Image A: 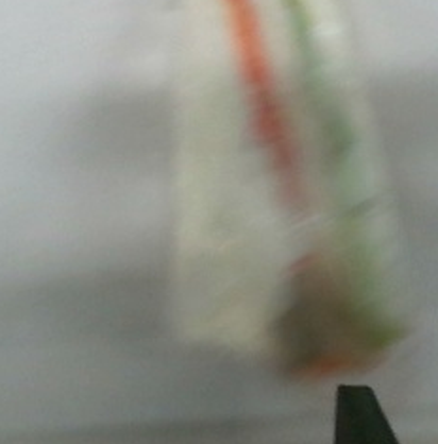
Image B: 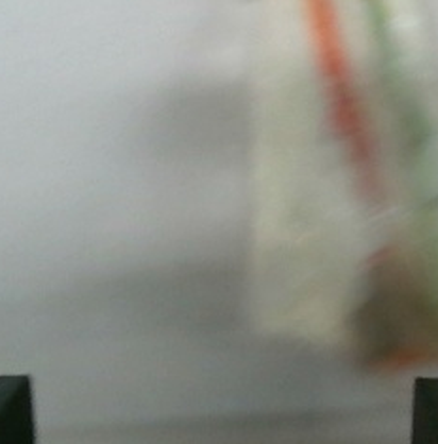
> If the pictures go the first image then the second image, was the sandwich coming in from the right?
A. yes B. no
B
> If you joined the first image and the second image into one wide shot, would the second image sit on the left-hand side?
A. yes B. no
A
